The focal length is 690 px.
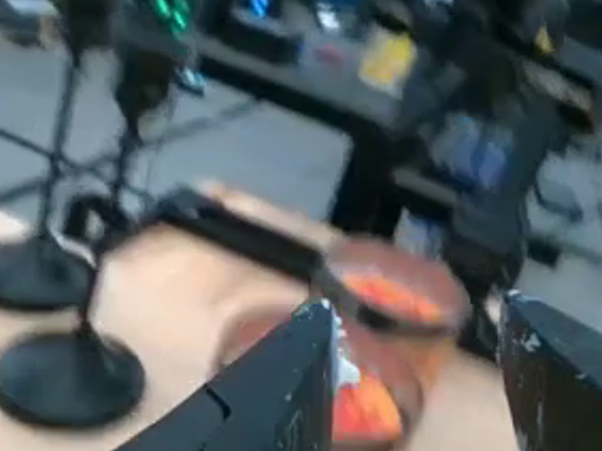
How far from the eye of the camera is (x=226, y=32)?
3.847 ft

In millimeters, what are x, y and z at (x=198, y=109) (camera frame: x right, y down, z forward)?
(-536, -619, 3686)

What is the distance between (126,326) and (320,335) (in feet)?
1.038

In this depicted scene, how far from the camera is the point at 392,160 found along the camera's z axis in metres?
1.111

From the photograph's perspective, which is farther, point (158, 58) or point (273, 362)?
point (158, 58)

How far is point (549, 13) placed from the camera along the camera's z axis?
1.318 ft

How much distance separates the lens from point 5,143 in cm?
299.2

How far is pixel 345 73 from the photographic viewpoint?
4.138ft

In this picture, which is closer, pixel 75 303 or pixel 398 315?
pixel 398 315

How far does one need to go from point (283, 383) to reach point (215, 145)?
3.272 metres

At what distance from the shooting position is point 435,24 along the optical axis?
0.412 m

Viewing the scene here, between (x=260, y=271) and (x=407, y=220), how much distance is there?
395mm

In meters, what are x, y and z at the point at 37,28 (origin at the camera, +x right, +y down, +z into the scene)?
(-1.553, -1.168, 4.130)

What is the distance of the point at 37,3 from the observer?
14.786 ft

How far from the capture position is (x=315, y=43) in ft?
4.556

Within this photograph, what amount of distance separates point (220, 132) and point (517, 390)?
3452mm

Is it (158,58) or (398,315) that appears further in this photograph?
(398,315)

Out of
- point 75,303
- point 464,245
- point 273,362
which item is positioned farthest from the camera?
point 464,245

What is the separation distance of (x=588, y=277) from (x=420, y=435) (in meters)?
3.234

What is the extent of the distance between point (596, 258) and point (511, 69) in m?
0.724

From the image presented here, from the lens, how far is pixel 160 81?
0.264 m

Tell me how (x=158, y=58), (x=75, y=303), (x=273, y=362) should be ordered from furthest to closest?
(x=75, y=303) → (x=158, y=58) → (x=273, y=362)

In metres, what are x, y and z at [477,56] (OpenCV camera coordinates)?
(0.104, -0.099, 0.395)
